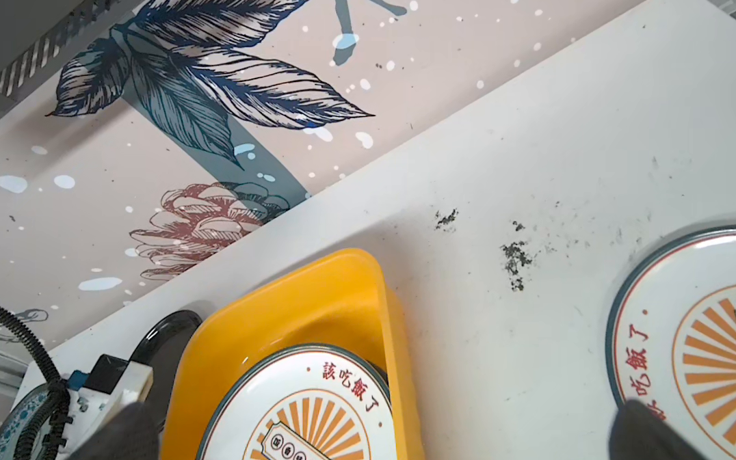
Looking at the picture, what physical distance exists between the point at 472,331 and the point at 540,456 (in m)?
0.103

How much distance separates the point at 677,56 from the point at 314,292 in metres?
0.428

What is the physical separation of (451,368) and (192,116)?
40.4 cm

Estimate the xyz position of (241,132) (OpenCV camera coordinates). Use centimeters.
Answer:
(-16.1, -11.9, 58.5)

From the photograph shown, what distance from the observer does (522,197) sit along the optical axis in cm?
45.6

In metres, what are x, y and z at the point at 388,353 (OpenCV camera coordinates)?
(0.017, 0.086, 0.371)

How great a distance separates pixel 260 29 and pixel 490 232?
0.321m

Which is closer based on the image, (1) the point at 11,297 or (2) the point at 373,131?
(2) the point at 373,131

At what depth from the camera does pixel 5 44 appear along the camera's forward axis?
30.7 cm

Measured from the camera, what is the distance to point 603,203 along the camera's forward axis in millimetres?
407

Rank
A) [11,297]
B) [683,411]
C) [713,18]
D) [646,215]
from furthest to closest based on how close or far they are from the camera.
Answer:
[11,297] > [713,18] > [646,215] > [683,411]

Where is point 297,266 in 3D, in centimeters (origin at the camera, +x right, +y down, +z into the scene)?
(-8.7, 3.9, 59.2)

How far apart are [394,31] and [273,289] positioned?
0.298 meters

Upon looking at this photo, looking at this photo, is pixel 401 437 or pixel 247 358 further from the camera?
pixel 247 358

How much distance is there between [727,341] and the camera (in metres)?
0.315

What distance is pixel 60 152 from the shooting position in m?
0.579

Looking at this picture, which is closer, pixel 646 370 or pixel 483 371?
pixel 646 370

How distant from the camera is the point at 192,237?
0.706 meters

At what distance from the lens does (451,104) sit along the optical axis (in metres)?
0.577

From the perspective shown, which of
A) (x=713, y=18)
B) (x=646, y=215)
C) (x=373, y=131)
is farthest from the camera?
(x=373, y=131)

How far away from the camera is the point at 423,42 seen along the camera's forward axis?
519 millimetres

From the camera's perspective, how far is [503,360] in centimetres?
39.6

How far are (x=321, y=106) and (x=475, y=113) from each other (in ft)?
0.627
